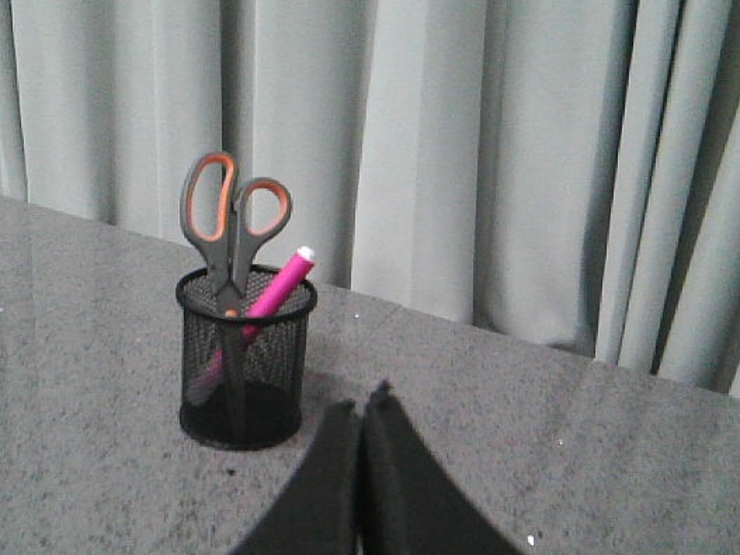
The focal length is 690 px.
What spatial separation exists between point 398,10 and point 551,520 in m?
0.420

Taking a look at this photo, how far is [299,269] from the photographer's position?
1.471ft

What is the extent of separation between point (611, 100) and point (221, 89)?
0.378m

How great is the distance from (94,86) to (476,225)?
45.0 cm

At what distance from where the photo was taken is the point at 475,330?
64.0cm

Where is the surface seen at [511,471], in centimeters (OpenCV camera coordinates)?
(9.3, 12.6, 45.4)

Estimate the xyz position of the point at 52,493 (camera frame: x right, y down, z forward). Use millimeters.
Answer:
(-176, 120, 385)

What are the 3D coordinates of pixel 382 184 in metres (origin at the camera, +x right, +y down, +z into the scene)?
(0.012, -0.089, 0.655)

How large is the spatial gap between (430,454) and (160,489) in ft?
1.131

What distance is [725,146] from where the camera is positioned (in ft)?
1.859

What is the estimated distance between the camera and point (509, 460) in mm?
465

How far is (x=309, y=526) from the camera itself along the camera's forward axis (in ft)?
0.249

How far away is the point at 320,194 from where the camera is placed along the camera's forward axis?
2.281ft

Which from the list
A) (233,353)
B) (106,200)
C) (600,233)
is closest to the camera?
(233,353)

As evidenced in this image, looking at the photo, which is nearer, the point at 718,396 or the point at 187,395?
the point at 187,395

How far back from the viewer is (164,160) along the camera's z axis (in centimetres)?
72.4

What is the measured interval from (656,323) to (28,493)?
51.1 centimetres

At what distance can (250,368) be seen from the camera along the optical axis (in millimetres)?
424

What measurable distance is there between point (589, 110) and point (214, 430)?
0.402 m

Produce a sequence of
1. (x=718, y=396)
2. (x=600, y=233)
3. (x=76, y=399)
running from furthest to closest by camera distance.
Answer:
(x=600, y=233), (x=718, y=396), (x=76, y=399)

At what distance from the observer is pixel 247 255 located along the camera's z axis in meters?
0.465

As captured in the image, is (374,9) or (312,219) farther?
(312,219)

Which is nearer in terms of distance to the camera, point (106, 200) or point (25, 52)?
point (25, 52)
